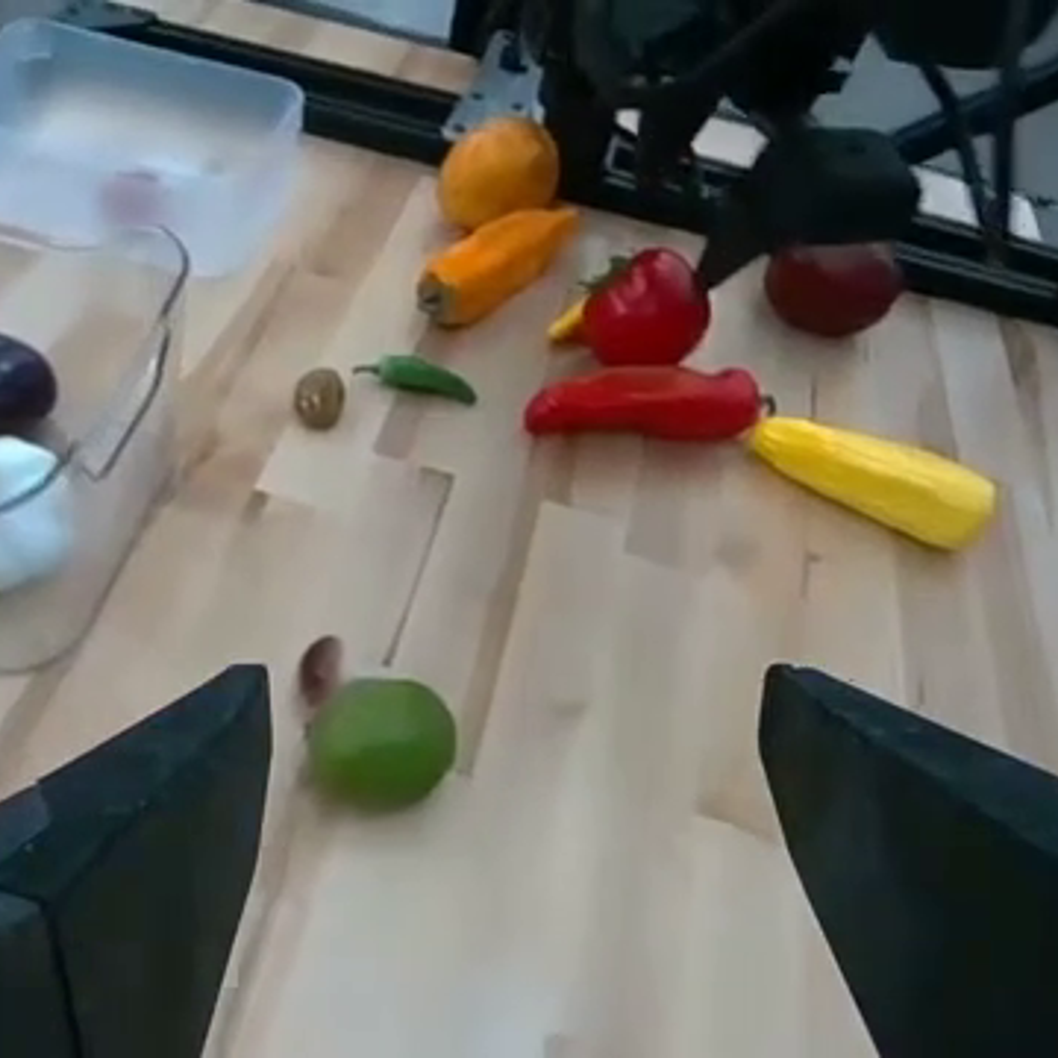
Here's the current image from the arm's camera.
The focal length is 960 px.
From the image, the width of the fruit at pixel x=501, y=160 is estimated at 5 centimetres.
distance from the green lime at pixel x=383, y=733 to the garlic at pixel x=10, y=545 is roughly 17 centimetres
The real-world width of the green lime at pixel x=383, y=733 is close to 5 centimetres.
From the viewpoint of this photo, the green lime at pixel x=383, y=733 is 33 centimetres away.
